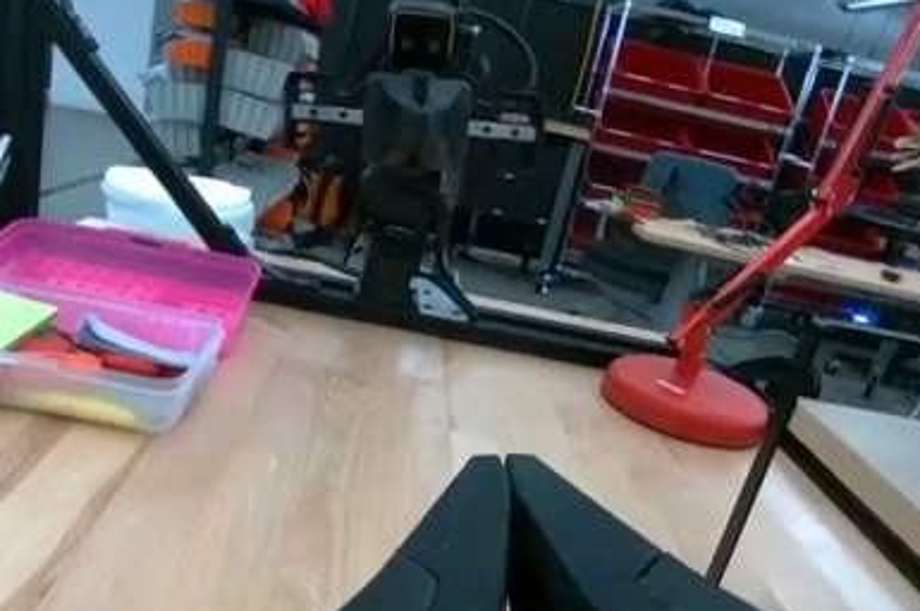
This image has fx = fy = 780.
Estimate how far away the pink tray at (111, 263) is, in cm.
66.6
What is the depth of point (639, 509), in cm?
51.1
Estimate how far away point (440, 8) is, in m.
0.54
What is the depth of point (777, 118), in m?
4.26
